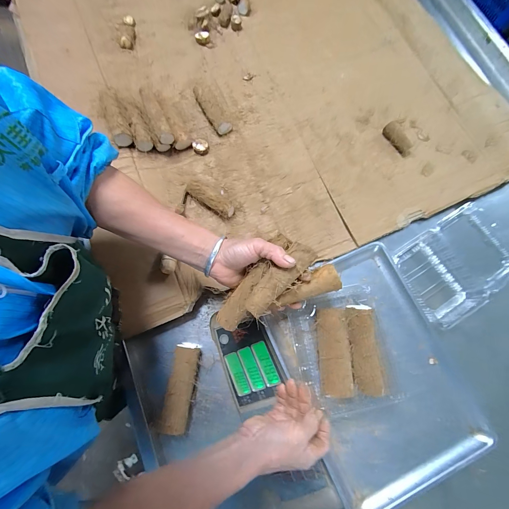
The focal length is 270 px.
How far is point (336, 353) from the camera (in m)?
0.38
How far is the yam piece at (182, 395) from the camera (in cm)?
47.4
